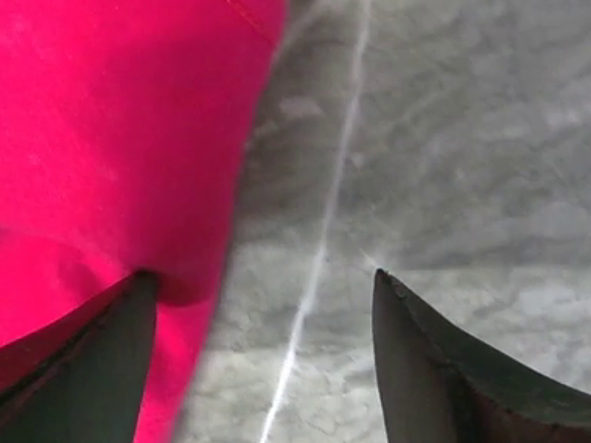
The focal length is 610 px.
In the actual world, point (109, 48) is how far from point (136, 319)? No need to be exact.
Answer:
About 6 cm.
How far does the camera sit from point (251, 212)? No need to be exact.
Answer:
About 15 cm.
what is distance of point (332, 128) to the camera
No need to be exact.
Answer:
About 14 cm.
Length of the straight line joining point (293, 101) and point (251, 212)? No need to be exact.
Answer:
About 3 cm.
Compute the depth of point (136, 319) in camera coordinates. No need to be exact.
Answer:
About 13 cm.
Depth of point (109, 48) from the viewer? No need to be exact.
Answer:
About 13 cm.
